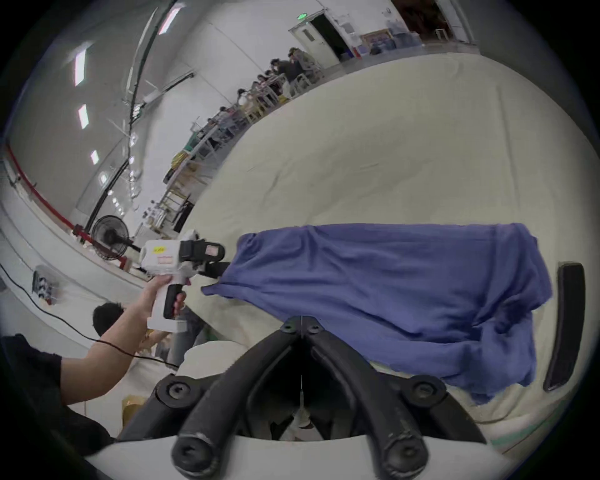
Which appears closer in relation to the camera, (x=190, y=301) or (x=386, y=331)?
(x=386, y=331)

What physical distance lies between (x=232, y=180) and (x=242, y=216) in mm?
365

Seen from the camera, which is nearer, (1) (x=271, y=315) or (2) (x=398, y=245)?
(2) (x=398, y=245)

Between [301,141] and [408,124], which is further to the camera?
[301,141]

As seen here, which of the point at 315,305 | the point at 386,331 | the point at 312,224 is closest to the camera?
the point at 386,331

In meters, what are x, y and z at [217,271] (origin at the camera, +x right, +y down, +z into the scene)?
(-0.185, 0.069, 0.366)

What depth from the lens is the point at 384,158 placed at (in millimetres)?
294

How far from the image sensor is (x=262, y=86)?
3706mm

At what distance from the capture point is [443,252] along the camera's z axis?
0.557ft

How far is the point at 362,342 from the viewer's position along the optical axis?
0.180 m

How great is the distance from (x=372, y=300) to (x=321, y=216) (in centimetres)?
17.6

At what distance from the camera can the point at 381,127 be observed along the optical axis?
342 mm

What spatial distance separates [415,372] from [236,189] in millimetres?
746

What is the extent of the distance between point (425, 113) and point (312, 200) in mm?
359

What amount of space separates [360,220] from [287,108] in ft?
3.766

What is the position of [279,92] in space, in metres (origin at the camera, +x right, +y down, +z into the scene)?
(-0.595, -4.359, 4.035)

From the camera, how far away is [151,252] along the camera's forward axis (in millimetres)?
282

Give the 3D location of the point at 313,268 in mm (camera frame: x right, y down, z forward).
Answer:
(20, 43, 271)

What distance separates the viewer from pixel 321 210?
0.329 meters

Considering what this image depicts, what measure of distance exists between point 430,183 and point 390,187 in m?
0.067

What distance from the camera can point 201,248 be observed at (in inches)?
12.73

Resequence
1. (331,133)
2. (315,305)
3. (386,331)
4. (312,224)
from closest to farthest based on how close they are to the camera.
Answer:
(386,331) → (315,305) → (312,224) → (331,133)

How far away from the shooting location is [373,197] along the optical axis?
27.2 cm
